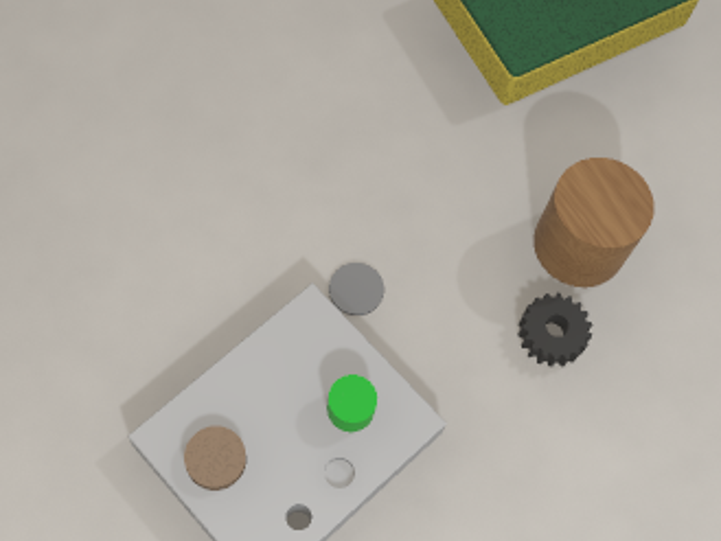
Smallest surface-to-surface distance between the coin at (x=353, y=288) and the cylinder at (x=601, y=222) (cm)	7.4 centimeters
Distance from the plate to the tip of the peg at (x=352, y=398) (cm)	1.6 centimeters
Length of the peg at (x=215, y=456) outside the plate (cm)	0.7 centimeters
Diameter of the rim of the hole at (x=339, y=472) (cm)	1.3 centimeters
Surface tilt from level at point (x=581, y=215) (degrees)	0 degrees
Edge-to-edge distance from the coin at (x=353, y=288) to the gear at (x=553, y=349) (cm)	6.3 centimeters
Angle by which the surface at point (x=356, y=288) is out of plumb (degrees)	90 degrees
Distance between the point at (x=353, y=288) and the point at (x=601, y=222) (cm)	11.6 centimeters
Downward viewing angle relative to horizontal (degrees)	68 degrees
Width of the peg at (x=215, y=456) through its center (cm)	2.5 centimeters
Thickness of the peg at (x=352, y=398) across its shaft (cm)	2.1 centimeters
